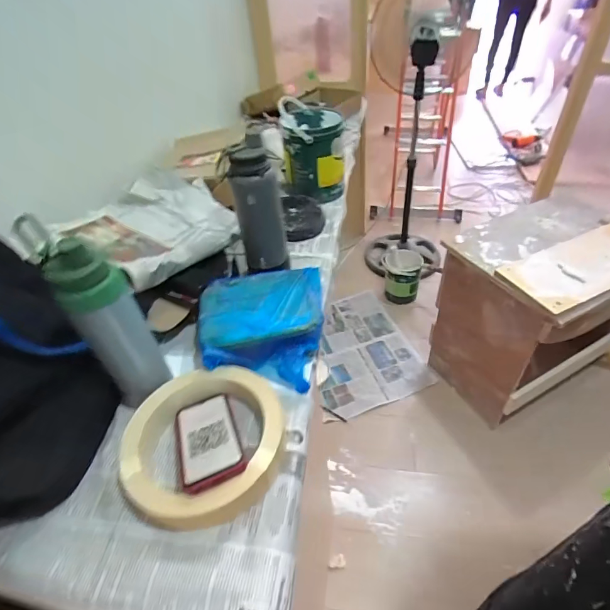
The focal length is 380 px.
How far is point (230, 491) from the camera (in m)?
0.51
